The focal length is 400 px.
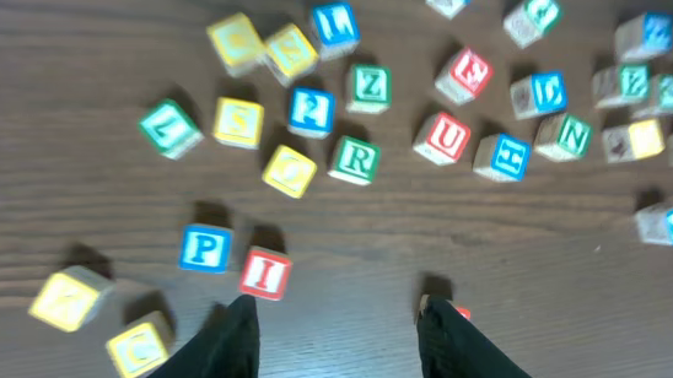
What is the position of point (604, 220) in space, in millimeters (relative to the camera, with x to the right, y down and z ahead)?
(255, 30, 377)

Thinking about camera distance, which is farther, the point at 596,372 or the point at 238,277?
the point at 596,372

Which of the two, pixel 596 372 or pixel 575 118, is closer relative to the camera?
pixel 575 118

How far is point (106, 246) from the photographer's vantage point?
0.298 metres

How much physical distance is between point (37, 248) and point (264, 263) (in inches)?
6.57

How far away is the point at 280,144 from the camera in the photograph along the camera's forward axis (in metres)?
0.324

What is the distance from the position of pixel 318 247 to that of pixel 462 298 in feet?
0.440

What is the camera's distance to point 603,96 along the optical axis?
37.0 centimetres

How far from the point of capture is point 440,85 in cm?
34.2

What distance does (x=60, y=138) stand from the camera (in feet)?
0.965

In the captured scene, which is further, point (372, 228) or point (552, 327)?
point (552, 327)

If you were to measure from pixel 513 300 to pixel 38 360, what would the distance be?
380 mm

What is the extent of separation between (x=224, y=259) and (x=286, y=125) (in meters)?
0.116

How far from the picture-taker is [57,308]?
263mm

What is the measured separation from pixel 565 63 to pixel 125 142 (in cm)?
39.6

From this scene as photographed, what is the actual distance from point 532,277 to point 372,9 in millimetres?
278

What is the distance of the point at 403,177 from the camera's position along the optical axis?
34.2 cm

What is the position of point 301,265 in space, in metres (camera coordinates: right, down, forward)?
(-0.028, 0.062, 0.324)

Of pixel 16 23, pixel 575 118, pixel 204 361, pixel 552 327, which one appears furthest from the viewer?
pixel 552 327

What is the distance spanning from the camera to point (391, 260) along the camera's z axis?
0.337 meters

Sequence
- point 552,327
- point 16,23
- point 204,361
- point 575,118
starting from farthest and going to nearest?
point 552,327
point 575,118
point 16,23
point 204,361

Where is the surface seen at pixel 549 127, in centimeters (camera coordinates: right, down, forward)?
(18.9, -5.5, 35.2)

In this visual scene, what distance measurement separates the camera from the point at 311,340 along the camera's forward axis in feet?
1.061
